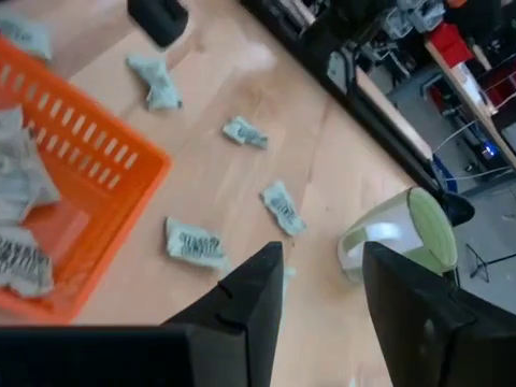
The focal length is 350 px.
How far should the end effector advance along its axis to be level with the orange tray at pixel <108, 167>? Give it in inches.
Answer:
4.8
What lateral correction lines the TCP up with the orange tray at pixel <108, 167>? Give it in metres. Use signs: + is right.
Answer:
-0.127
